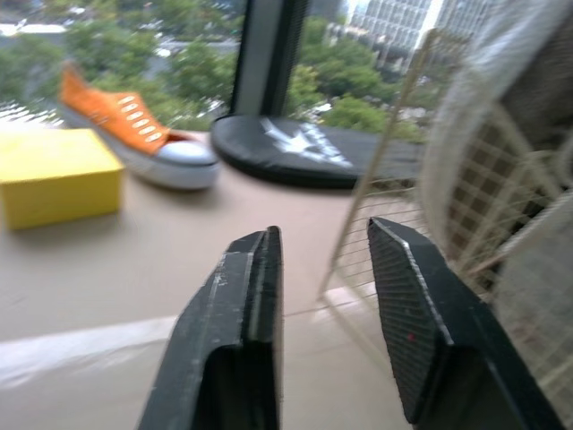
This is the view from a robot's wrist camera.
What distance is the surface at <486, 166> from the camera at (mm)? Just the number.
196
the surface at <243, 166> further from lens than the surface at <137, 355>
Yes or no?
yes
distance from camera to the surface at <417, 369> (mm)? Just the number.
65
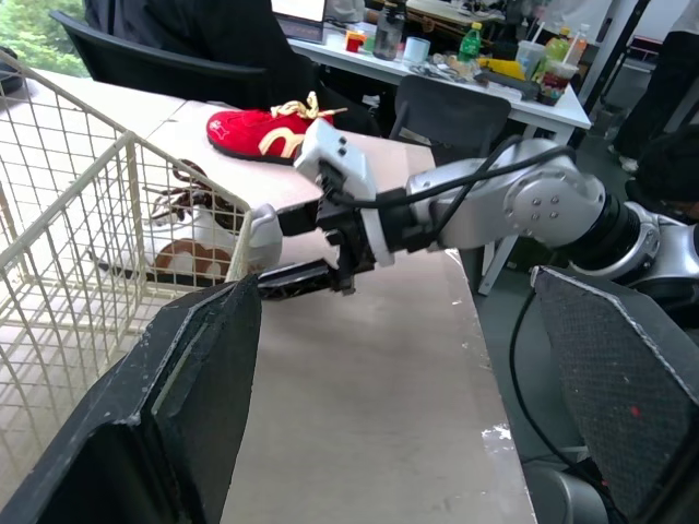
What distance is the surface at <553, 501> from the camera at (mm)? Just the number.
369
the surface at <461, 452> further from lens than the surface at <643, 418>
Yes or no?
yes
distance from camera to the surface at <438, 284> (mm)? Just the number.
407
